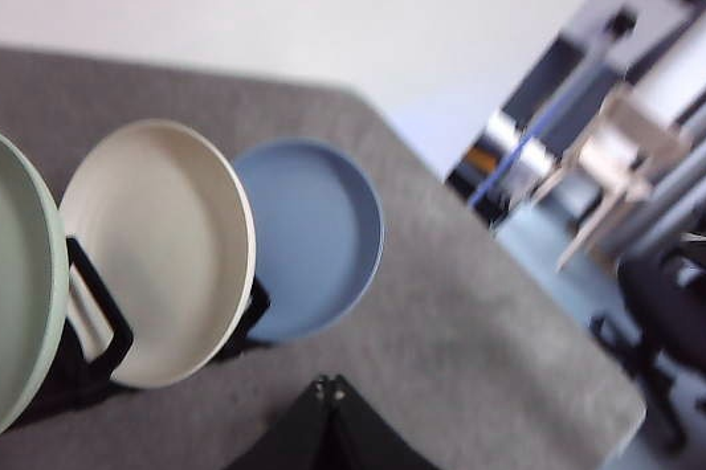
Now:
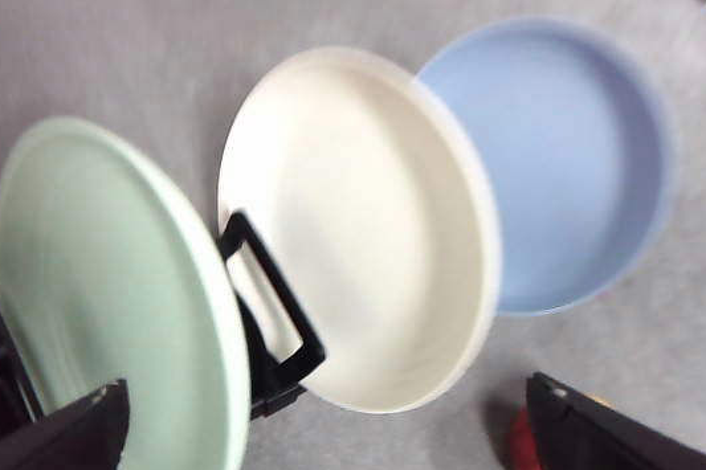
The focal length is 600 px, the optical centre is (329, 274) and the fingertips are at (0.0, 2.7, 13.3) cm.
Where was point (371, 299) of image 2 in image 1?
[172, 301]
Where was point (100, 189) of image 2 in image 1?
out of view
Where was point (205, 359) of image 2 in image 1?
[37, 291]
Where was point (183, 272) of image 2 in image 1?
[25, 230]
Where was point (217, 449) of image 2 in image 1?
[30, 361]
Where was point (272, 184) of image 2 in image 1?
[99, 224]
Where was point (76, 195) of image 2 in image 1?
out of view
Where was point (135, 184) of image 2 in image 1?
out of view
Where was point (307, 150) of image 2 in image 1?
[129, 196]
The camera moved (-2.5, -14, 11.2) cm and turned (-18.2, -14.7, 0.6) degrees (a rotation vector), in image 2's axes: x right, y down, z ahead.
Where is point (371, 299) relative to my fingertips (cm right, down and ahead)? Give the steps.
In image 1: (172, 301)
Lens distortion: small
Corrected for the turn = (172, 301) rotated by (18.2, 14.7, -0.6) degrees = (327, 108)
Disparity in y = 108 - 299 = -191 px
Pixels from centre = 108 - 274 = -166 px
Depth = (focal length * move down - pixels from centre * move ahead) / disparity = (600 * (-14) - (-166) * 11.2) / (-191) = (-8400 - (-1859.2)) / (-191) = -6540.8 / (-191) = 34.2 cm
Right of the camera = (x - centre x) * depth / focal length = (371 - 329) * 34.2 / 600 = 2.4 cm
Down from the camera = (y - centre y) * depth / focal length = (299 - 274) * 34.2 / 600 = 1.4 cm
Offset = (right, down, depth) - fingertips = (2.4, 1.4, 34.2) - (0.0, 2.7, 13.3) = (2.4, -1.3, 20.9) cm
Between the fingers? no
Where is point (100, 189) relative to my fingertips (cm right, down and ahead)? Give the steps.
In image 1: out of view, so can't triangulate
Depth ~ 27.6 cm
Right of the camera = (x - centre x) * depth / focal length = (100 - 329) * 27.6 / 600 = -10.5 cm
Down from the camera = (y - centre y) * depth / focal length = (189 - 274) * 27.6 / 600 = -3.9 cm
Offset = (right, down, depth) - fingertips = (-10.5, -3.9, 27.6) - (0.0, 2.7, 13.3) = (-10.5, -6.6, 14.3) cm
Between the fingers? no
